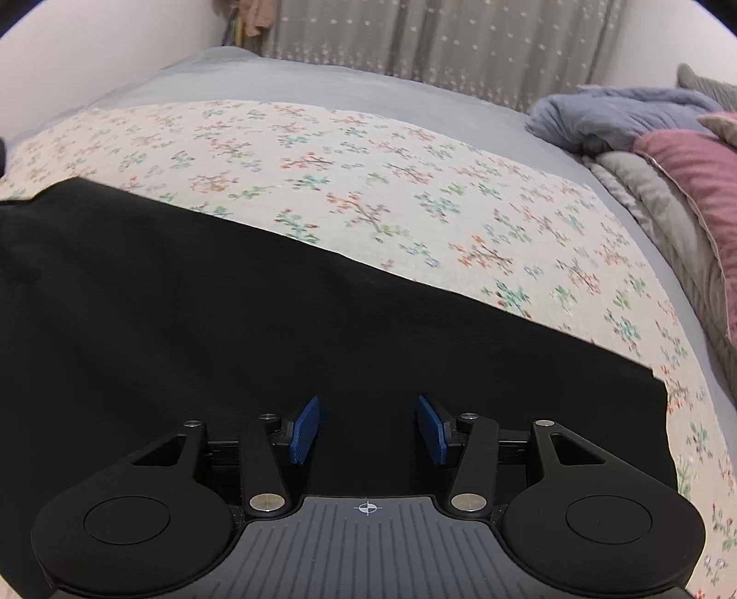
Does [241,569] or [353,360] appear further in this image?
[353,360]

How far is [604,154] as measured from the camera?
1.923 feet

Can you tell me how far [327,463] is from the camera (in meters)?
0.131

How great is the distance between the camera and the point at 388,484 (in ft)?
0.422

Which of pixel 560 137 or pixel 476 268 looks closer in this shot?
pixel 476 268

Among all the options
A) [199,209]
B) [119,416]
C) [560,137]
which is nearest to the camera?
[119,416]

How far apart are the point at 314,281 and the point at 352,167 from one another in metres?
0.187

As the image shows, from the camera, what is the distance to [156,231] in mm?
205

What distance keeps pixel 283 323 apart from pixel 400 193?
190 millimetres

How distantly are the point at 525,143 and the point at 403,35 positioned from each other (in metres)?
1.555

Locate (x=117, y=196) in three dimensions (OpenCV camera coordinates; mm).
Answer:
(-230, -113, 237)

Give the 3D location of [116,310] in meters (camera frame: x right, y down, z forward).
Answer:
(-0.145, -0.006, 0.159)

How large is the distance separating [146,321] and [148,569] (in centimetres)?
15.7

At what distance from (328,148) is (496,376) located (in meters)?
0.317

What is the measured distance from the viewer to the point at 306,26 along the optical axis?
5.087 ft

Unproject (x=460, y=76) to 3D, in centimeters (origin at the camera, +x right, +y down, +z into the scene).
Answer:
(53.3, -147.7, 166.2)

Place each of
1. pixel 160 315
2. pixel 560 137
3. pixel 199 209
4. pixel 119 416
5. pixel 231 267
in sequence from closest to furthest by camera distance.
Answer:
pixel 119 416, pixel 160 315, pixel 231 267, pixel 199 209, pixel 560 137

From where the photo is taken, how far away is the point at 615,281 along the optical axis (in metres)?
0.289

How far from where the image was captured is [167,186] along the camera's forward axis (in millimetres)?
266

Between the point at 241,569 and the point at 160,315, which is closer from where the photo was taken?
the point at 241,569

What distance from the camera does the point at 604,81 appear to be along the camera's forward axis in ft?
4.493

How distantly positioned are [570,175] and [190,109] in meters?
0.681

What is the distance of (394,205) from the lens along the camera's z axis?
0.288 m
